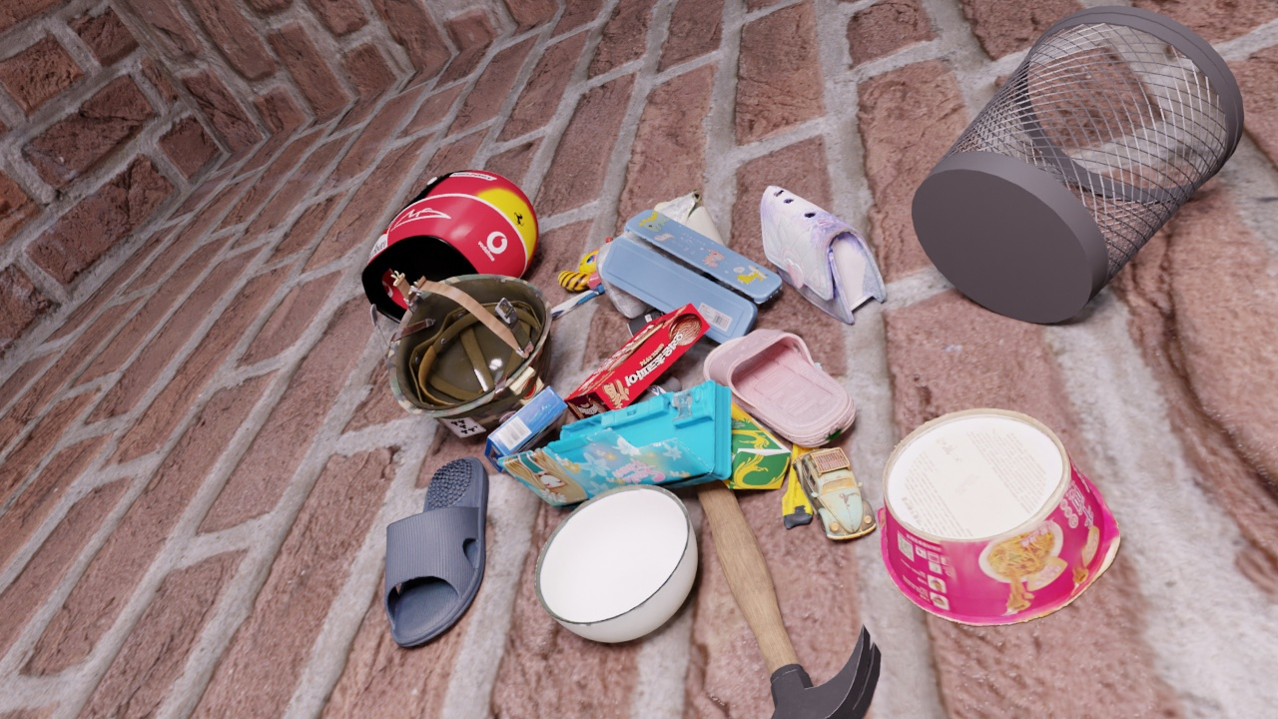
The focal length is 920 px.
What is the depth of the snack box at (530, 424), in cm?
103.5
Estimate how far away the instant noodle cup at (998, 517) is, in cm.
72.2
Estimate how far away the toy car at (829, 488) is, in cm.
81.9
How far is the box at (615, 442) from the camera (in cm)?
89.3
